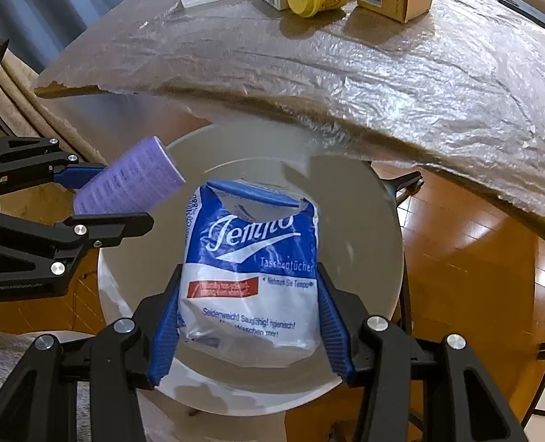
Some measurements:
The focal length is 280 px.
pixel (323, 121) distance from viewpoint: 0.118m
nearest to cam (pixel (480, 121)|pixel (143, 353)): Pixel (143, 353)
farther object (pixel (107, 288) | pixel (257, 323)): Pixel (107, 288)
